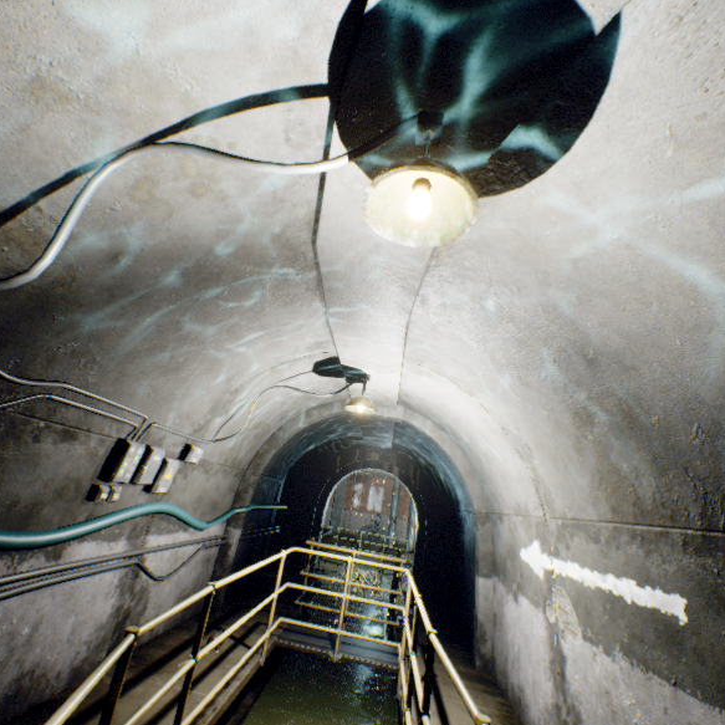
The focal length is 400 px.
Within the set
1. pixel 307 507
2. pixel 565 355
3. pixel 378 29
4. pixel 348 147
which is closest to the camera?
pixel 378 29

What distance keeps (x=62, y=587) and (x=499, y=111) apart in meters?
4.79

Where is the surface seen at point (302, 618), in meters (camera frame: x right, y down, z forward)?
(-1.41, 5.98, 9.37)

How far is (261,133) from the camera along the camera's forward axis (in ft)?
6.65

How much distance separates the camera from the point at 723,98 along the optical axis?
1486 mm

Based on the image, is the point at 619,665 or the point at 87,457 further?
the point at 87,457

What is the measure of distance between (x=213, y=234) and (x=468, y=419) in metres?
4.25

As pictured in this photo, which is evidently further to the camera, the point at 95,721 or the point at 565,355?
the point at 95,721

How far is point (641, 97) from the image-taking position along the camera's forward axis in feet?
5.25

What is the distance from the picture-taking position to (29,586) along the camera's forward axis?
9.70ft

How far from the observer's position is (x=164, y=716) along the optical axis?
3552 mm

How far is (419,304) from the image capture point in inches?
145

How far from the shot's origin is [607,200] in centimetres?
196

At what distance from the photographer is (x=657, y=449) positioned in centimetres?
258

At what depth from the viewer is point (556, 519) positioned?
13.7ft

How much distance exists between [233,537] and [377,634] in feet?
18.8

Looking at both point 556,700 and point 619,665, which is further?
point 556,700

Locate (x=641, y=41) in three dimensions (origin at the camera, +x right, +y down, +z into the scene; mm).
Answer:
(1016, -1174, 1467)

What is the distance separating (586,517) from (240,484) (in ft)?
18.2

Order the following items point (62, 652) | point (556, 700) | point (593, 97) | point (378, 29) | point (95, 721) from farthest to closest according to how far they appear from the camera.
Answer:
point (556, 700) → point (62, 652) → point (95, 721) → point (593, 97) → point (378, 29)

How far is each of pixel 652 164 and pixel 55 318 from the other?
332 centimetres

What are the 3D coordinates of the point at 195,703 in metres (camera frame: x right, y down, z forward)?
(-1.62, 3.29, 3.85)

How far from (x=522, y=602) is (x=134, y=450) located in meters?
4.89
